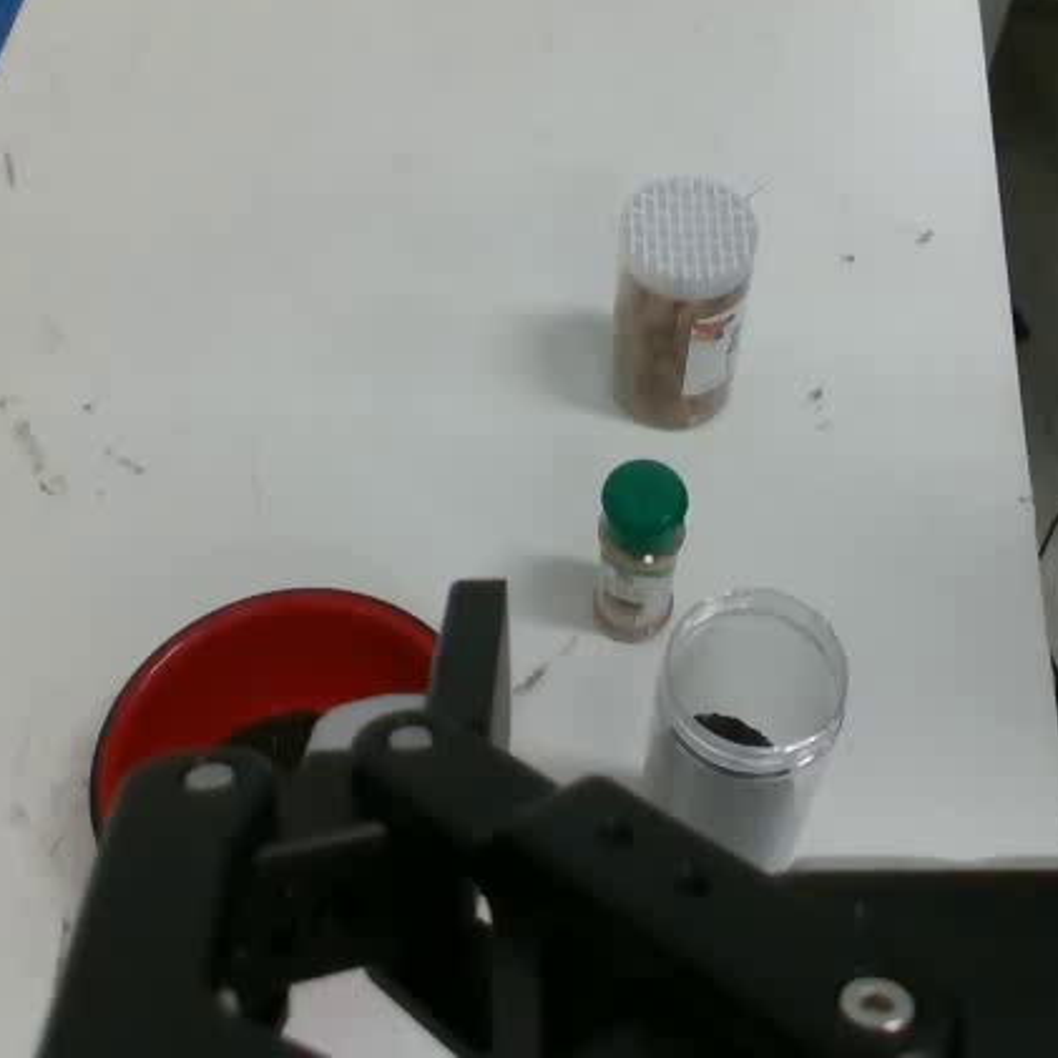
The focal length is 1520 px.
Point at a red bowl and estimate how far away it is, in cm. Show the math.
Pixel: (295, 649)
Opposite edges: (97, 746), (406, 613)
Span in pixels = sqrt((406 - 97)^2 + (746 - 613)^2) = 336 px
Physical span: about 13.2 cm
Depth = focal length * physical span / span in pixels = 1520 * 13.2 / 336 = 59.7 cm
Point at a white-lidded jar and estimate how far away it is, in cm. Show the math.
Pixel: (752, 692)
Opposite edges: (660, 687), (829, 751)
Span in pixels = sqrt((829 - 660)^2 + (751 - 687)^2) = 181 px
Physical span: about 5.9 cm
Depth = focal length * physical span / span in pixels = 1520 * 5.9 / 181 = 49.5 cm
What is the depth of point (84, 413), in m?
0.771
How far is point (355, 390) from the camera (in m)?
0.784
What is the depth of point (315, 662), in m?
0.662
